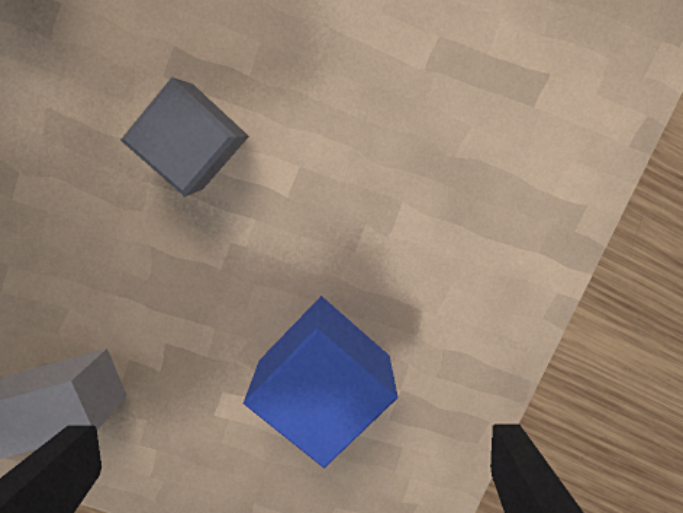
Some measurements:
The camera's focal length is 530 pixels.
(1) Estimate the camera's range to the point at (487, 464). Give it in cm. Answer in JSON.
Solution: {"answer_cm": 20}
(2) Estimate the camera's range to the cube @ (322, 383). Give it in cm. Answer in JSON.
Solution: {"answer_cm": 16}
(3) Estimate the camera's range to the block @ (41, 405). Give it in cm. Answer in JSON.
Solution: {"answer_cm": 17}
